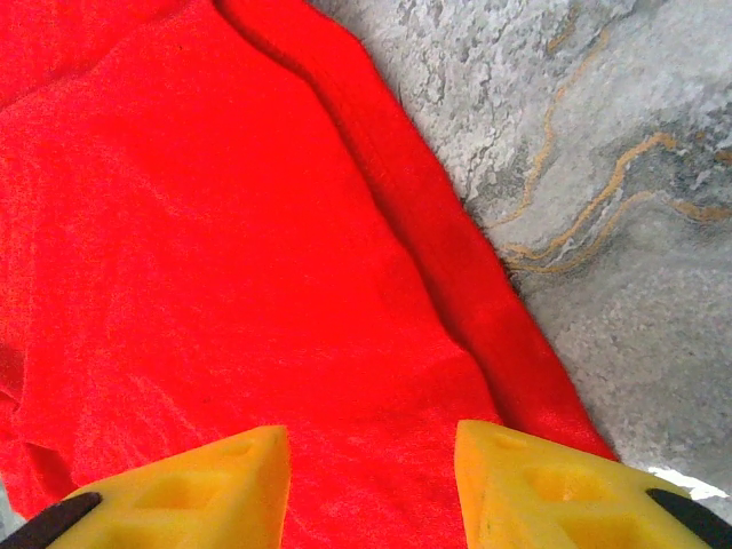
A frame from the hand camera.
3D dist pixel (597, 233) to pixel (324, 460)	11.5 cm
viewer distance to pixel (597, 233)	8.9 cm
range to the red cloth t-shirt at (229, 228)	15.6 cm
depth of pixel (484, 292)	10.5 cm
